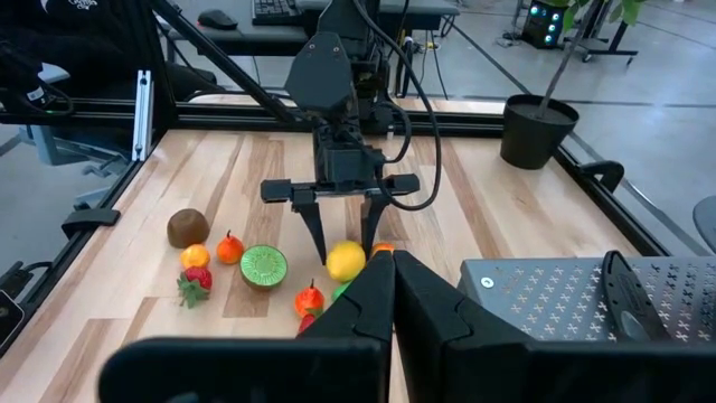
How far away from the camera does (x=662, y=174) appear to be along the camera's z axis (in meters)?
2.41

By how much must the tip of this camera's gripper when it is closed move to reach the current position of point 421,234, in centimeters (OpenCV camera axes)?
(7.5, 2.4, 38.6)

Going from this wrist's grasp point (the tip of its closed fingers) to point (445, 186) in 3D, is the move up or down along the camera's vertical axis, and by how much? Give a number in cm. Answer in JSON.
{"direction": "up", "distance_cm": 4.6}

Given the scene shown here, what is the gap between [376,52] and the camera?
16.78 inches

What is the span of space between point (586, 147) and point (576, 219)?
250.6cm

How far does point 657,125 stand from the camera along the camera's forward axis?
9.914 feet

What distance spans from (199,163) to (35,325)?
306mm

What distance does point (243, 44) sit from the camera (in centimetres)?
97.9

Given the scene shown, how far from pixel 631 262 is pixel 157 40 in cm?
69.4

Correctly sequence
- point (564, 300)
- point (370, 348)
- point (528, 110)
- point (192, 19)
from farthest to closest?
point (192, 19) > point (528, 110) > point (564, 300) > point (370, 348)

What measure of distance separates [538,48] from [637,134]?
2.34m

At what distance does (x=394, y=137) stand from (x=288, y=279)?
38.9 cm

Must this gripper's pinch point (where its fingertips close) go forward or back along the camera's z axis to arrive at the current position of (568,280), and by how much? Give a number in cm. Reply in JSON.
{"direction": "forward", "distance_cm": 15.8}

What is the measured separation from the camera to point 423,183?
592 millimetres

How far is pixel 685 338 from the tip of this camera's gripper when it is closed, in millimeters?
249

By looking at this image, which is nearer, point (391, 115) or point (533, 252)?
point (533, 252)

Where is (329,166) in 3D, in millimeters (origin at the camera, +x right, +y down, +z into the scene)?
(-29, -38, 373)

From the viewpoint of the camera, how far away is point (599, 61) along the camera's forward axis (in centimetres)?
441.5

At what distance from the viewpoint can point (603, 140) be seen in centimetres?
274.8

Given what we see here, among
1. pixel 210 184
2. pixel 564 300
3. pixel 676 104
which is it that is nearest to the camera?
pixel 564 300

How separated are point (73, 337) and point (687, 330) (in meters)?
0.51

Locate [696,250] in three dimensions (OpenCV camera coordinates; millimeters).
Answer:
(1753, 242, 1865)

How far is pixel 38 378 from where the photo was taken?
0.32m

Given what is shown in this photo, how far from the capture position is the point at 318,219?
0.41m

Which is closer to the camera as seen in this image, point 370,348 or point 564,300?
point 370,348

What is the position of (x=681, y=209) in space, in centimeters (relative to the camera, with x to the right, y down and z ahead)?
(189.8, 3.8, 210.8)

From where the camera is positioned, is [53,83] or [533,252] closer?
[533,252]
